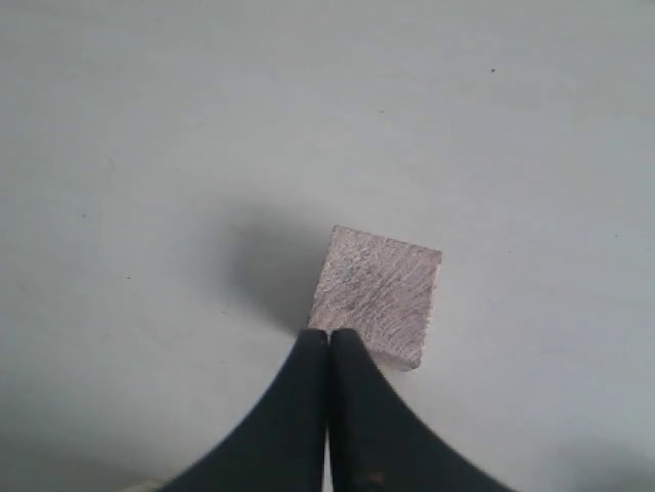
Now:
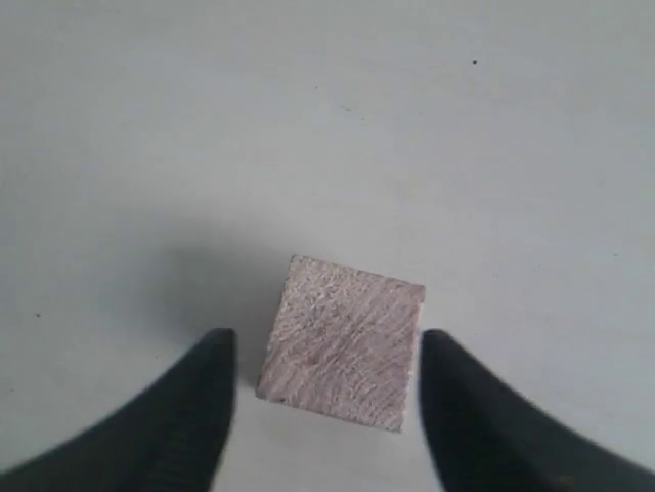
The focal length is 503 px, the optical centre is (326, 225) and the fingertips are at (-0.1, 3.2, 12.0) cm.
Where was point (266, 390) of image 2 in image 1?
[314, 327]
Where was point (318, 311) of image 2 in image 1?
[354, 269]
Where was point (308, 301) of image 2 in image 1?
[346, 262]
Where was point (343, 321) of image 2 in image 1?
[374, 277]
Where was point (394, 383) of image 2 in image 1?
[415, 326]
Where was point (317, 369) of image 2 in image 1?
[354, 313]
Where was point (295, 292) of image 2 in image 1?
[336, 255]
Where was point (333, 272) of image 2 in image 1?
[366, 239]
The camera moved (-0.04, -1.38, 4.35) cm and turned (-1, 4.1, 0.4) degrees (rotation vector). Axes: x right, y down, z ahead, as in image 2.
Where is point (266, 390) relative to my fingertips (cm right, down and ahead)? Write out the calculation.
Match in image 1: (314, 327)
Lens distortion: small
Without the rotation = (314, 327) rotated by (1, -4.1, -0.4) degrees = (279, 319)
Disparity in y = 319 - 390 = -71 px
Pixels from centre = 319 - 225 = 94 px
Depth = (focal length * move down - pixels from centre * move ahead) / disparity = (503 * (-1.38) - 94 * 4.35) / (-71) = (-694.14 - 408.9) / (-71) = -1103.04 / (-71) = 15.5 cm
Right of the camera = (x - centre x) * depth / focal length = (266 - 326) * 15.5 / 503 = -1.8 cm
Down from the camera = (y - centre y) * depth / focal length = (390 - 225) * 15.5 / 503 = 5.1 cm
From the fingertips = (right, down, depth) - fingertips = (-1.8, 5.1, 15.5) - (-0.1, 3.2, 12.0) = (-1.7, 1.9, 3.5) cm
Would closing now pinch that exact spot? no
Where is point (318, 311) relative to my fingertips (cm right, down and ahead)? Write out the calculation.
Match in image 1: (354, 269)
Lens distortion: small
Without the rotation = (354, 269) rotated by (1, -4.1, -0.4) degrees = (318, 260)
Disparity in y = 260 - 311 = -51 px
Pixels from centre = 260 - 225 = 35 px
Depth = (focal length * move down - pixels from centre * move ahead) / disparity = (503 * (-1.38) - 35 * 4.35) / (-51) = (-694.14 - 152.25) / (-51) = -846.39 / (-51) = 16.6 cm
Right of the camera = (x - centre x) * depth / focal length = (318 - 326) * 16.6 / 503 = -0.3 cm
Down from the camera = (y - centre y) * depth / focal length = (311 - 225) * 16.6 / 503 = 2.8 cm
From the fingertips = (right, down, depth) - fingertips = (-0.3, 2.8, 16.6) - (-0.1, 3.2, 12.0) = (-0.2, -0.4, 4.6) cm
Would closing now pinch that exact spot? no
